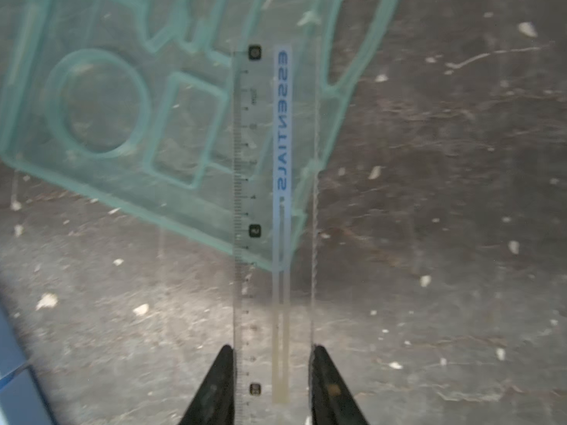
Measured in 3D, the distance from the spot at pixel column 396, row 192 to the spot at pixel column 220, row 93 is 106 mm.
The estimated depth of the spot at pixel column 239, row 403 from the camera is 94 mm.
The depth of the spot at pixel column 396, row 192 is 142 mm.
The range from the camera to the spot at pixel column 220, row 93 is 132 mm.
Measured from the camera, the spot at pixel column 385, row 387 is 152 mm away.
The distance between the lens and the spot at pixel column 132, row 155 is 133 mm.
